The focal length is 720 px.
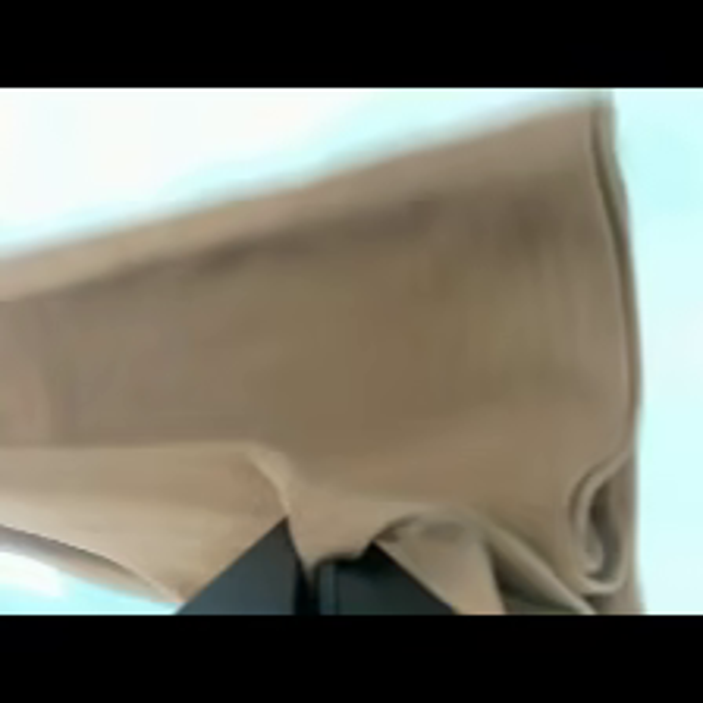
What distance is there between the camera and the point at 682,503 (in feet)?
0.64

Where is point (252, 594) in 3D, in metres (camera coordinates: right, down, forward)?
(-0.010, 0.039, 0.139)

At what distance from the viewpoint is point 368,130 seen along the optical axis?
0.726 feet

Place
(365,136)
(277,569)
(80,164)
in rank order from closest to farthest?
(277,569) → (365,136) → (80,164)

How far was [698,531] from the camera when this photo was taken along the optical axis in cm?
19.6

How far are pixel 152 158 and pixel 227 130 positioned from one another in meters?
0.04

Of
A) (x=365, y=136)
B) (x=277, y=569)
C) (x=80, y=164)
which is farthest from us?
(x=80, y=164)

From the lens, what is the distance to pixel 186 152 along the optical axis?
0.28 m

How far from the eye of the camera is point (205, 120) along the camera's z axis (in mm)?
269

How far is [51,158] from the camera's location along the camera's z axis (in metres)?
0.33

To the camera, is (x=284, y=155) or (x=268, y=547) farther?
(x=284, y=155)

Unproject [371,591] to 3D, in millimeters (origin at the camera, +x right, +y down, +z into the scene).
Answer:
(13, 40, 141)

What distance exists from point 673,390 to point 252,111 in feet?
0.54

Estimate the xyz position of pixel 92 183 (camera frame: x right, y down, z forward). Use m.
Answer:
(-0.094, -0.092, 0.319)

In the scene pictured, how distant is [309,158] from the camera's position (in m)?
0.24

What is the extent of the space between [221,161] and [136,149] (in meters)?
0.05

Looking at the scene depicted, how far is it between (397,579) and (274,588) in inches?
1.00

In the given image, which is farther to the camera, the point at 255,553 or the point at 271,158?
the point at 271,158

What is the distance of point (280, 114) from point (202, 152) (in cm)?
4.2

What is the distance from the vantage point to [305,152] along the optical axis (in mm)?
238

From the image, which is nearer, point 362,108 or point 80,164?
point 362,108

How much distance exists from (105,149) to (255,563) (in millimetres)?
221

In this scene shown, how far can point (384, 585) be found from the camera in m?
0.14
